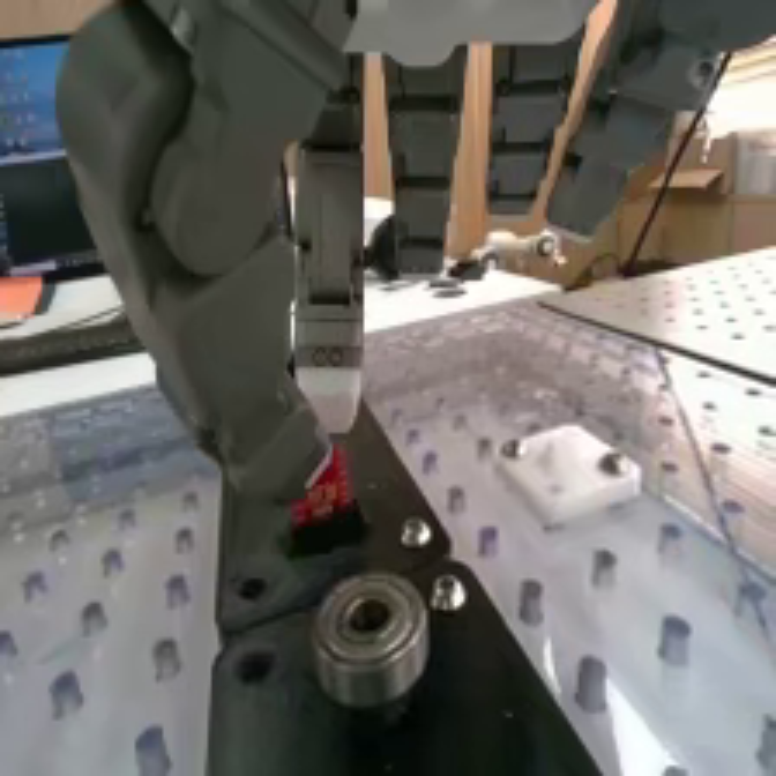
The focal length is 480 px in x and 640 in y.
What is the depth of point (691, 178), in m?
2.503
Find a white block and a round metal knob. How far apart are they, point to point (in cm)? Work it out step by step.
White block: at (576, 472), depth ≈ 16.6 cm
Round metal knob: at (372, 639), depth ≈ 9.2 cm
Offset across the image ≈ 7.0 cm
Depth offset = 16.6 − 9.2 = 7.4 cm
Distance = √(offset across the image² + depth offset²) = √(7.0² + 7.4²) = 10.2 cm
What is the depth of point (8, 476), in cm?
24.2
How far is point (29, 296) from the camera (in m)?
0.843
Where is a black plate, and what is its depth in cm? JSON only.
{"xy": [459, 694], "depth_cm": 9.8}
